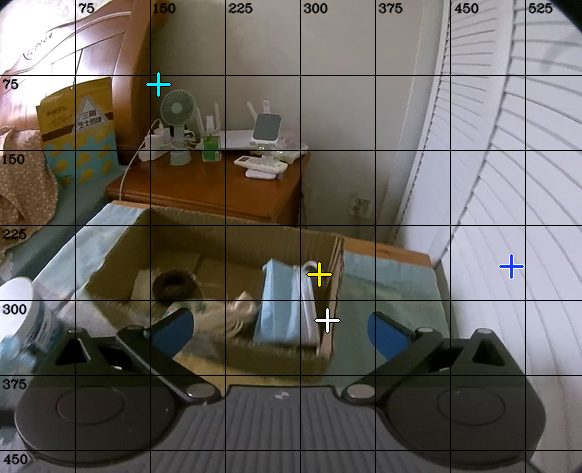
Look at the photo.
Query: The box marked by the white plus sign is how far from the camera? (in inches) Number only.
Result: 8.0
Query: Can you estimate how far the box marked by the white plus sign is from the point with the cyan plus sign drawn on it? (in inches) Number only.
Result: 38.9
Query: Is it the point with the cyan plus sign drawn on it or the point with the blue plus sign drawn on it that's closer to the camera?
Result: point with the blue plus sign drawn on it
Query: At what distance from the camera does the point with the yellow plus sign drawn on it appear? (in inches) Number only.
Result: 10.2
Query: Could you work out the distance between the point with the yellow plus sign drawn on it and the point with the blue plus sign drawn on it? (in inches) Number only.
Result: 7.9
